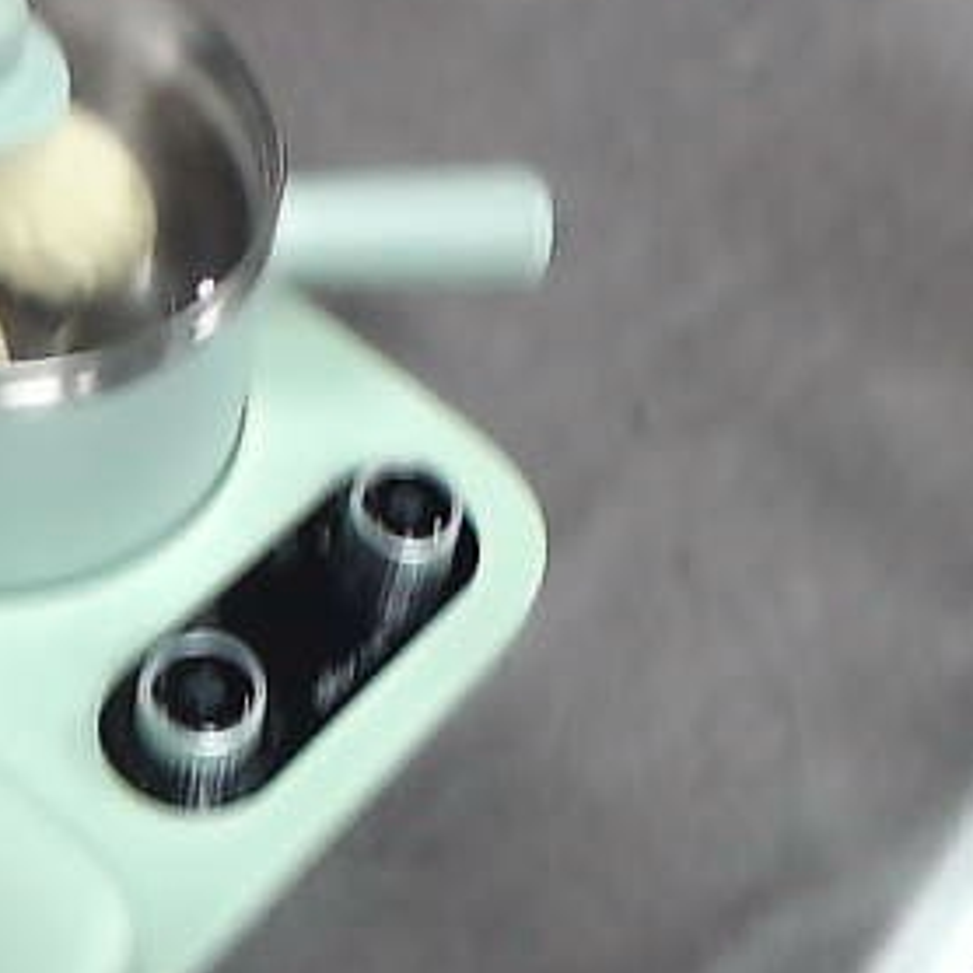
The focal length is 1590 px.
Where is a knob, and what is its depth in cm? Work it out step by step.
Location: (201, 691)
Opposite edges: (201, 628), (201, 803)
Span in the image = 803 − 628 = 175 px
Actual span ≈ 4.5 cm
Depth = focal length × actual span ÷ span in the image = 1590 × 4.5 ÷ 175 = 40.9 cm
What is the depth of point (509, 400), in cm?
57.8
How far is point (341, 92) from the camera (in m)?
0.64
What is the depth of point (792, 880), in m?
0.50
